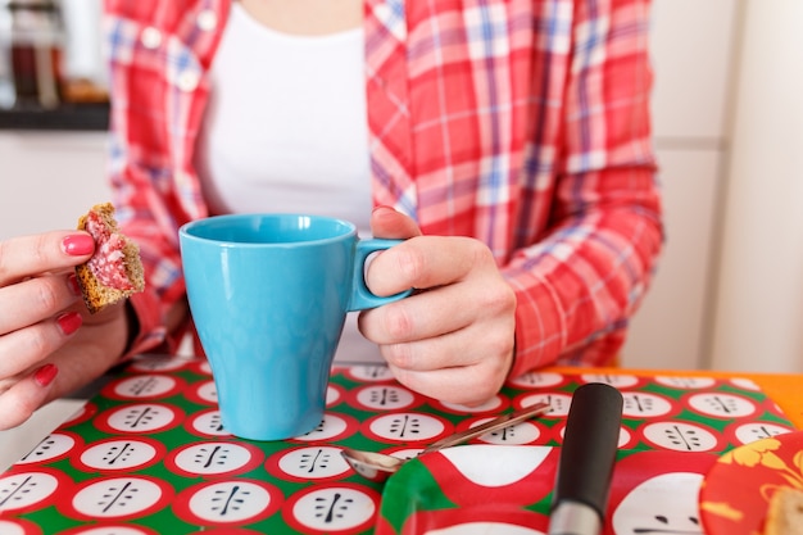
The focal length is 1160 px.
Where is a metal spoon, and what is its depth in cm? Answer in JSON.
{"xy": [391, 465], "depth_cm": 56.7}
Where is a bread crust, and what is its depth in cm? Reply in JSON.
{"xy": [130, 264], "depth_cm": 61.2}
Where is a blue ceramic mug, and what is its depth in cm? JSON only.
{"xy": [273, 312], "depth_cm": 57.5}
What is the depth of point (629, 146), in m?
0.877
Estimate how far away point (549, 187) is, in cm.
90.8
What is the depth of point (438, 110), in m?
0.838
